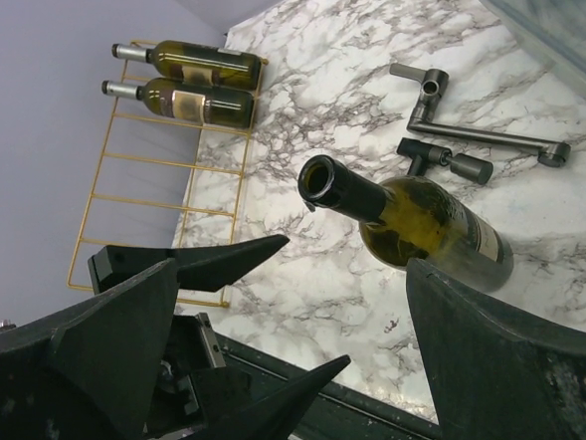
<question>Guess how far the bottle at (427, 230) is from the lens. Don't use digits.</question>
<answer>Two hundred seventy-two millimetres.</answer>
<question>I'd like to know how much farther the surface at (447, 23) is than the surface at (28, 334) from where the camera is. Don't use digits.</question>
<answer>Four hundred fifty-five millimetres.</answer>
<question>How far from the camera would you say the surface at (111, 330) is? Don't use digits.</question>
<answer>One hundred one millimetres.</answer>
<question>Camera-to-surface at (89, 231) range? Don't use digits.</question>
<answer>Eight hundred ten millimetres.</answer>
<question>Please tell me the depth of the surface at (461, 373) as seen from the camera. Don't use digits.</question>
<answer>Ninety-six millimetres.</answer>
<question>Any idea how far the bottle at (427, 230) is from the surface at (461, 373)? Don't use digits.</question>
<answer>One hundred eighty-seven millimetres.</answer>
